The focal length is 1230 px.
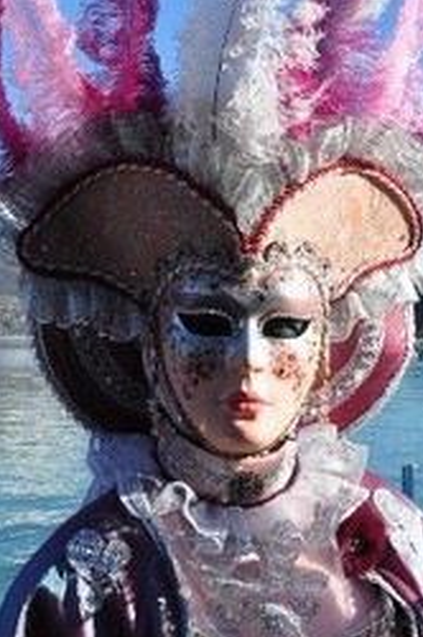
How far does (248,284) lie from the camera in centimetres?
181

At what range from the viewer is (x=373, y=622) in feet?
5.81

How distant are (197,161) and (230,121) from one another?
0.26 ft

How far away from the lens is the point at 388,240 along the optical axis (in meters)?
2.05

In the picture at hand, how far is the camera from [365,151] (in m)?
1.94

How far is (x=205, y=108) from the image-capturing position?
5.92 ft

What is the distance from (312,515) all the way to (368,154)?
1.89 ft

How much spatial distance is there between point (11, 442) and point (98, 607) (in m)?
40.9

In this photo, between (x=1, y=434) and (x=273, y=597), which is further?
(x=1, y=434)

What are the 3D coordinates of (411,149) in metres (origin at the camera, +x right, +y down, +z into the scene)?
(0.33, -0.28, 2.00)

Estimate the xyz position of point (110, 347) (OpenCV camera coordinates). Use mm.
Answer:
(-161, 47, 1999)

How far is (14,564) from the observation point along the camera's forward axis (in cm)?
2030

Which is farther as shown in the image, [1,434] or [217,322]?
[1,434]

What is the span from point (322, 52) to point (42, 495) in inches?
1075

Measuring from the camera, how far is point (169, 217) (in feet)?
6.12

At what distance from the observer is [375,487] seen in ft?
6.42

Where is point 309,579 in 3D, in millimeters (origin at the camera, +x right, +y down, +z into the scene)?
(144, 382, 1797)

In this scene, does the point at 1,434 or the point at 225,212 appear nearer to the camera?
the point at 225,212

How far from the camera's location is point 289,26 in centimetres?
186

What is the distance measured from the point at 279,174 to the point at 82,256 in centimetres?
33

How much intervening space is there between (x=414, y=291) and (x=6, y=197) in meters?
0.70
